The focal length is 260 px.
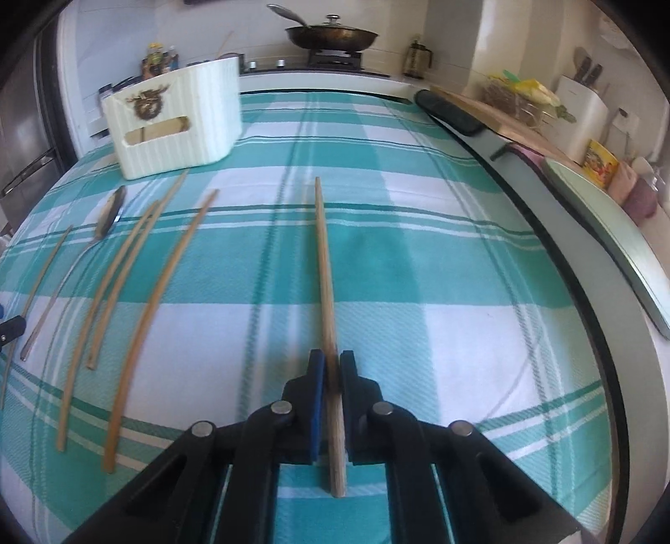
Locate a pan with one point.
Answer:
[331,36]

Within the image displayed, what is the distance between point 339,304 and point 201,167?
0.239 m

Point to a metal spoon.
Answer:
(109, 211)

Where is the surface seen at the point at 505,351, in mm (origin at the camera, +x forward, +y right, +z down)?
(133, 111, 40)

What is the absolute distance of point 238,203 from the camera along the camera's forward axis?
204mm

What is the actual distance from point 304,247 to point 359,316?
2.51 inches

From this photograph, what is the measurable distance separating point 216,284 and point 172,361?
56 mm

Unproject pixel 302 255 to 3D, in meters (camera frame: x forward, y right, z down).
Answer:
(0.171, -0.019, -0.023)

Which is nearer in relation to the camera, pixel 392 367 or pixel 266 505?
pixel 266 505

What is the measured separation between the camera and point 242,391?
4.52 inches

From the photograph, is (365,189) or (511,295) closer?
(511,295)

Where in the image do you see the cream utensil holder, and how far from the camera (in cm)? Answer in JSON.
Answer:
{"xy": [180, 125], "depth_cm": 20.1}

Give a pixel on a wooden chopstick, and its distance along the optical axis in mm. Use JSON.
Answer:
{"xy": [324, 268], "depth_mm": 161}

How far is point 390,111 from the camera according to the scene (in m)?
0.446

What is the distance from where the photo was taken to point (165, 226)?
0.603 ft

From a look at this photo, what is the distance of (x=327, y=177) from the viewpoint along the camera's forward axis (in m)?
0.237

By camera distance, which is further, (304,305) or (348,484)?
(304,305)

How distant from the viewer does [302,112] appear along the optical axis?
0.389 metres

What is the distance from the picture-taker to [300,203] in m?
0.207

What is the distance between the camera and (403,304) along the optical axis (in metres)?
0.151

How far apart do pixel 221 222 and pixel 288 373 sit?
13.3 cm
